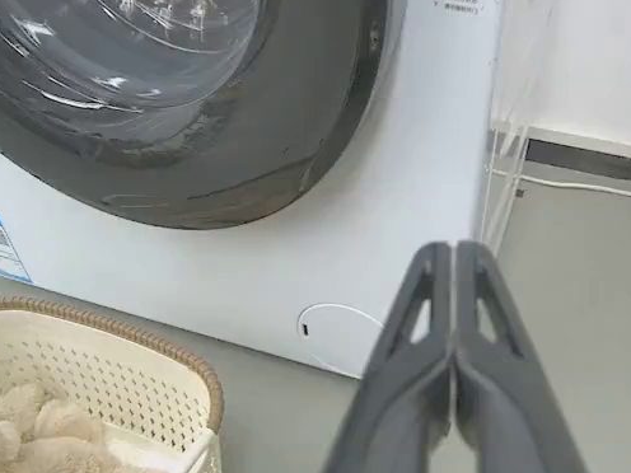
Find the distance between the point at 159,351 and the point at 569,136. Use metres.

Around 0.703 metres, point to point.

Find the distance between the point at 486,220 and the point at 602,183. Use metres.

Around 0.517 metres, point to point.

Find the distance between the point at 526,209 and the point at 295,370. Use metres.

Around 0.447 metres, point to point.

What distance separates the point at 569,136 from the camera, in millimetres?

954 millimetres from the camera.

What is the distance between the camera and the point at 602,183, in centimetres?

About 95.5 centimetres.

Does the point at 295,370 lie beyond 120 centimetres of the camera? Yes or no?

no

